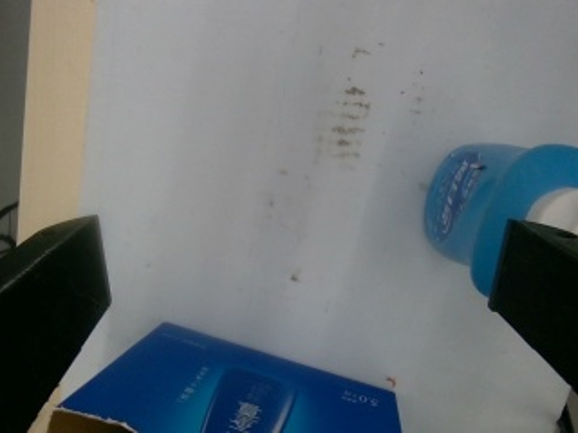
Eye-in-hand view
### what is distance of the spot at column 432, row 396 to the camera
I need it in cm. A rough figure will do. Spell it out.
Thirty-eight centimetres.

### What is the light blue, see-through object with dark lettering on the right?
It looks like a plastic bottle.

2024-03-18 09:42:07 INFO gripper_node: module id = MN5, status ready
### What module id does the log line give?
MN5

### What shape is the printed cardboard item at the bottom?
Rectangular, like a flat box

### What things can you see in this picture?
A box, a bottle, a white surface and gripper fingers

### What distance separates the blue box at column 237, row 386 from the camera, in cm? A rough figure will do. Spell it out.
Thirty-three centimetres.

